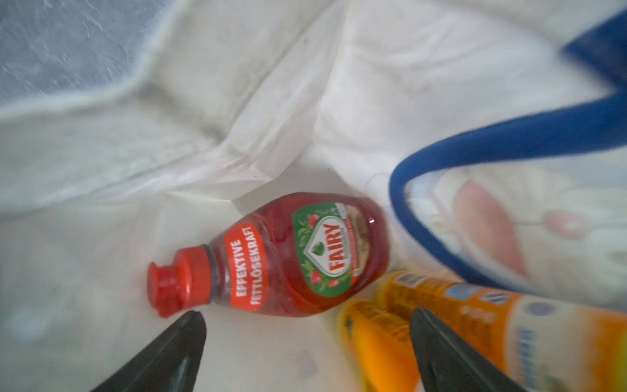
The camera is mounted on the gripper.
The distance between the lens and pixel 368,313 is 20.3 centimeters.
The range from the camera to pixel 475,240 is 17.0 centimeters.
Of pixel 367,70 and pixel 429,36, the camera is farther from pixel 367,70.
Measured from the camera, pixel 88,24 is 27.3 centimeters away.
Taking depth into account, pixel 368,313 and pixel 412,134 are 15.2 centimeters apart.
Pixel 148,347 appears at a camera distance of 7.1 centimeters.
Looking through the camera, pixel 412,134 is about 14.4 centimeters away.
